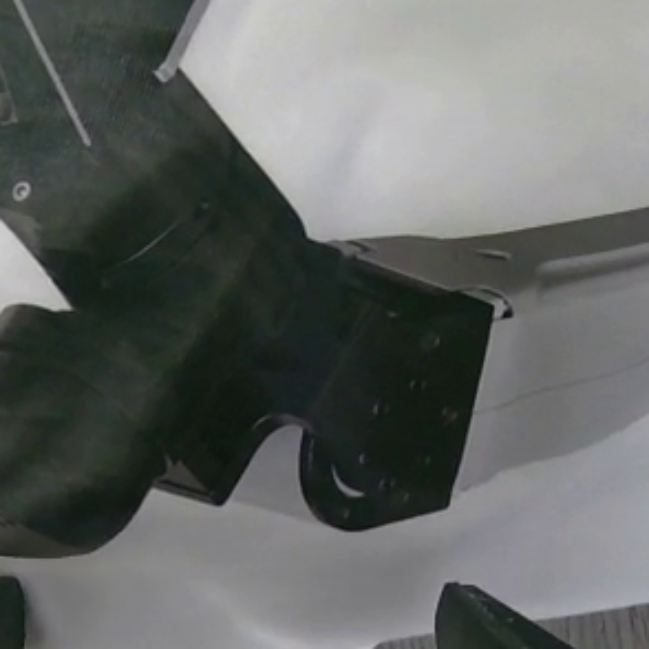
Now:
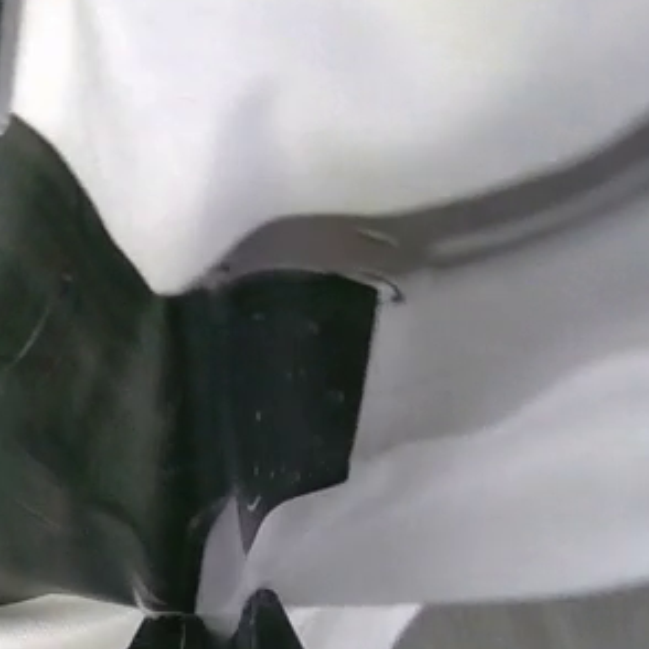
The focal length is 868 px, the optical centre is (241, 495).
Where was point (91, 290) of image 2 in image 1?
moved
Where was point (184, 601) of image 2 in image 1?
moved
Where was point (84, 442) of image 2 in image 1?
moved
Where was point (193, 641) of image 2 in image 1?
on the gripper
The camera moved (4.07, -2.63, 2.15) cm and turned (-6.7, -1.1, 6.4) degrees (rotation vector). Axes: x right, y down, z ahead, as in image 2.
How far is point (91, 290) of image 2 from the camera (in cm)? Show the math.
In image 1: it moved, so can't triangulate
Estimated depth ≈ 10.6 cm
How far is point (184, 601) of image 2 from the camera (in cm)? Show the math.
In image 1: it moved, so can't triangulate
Estimated depth ≈ 12.3 cm
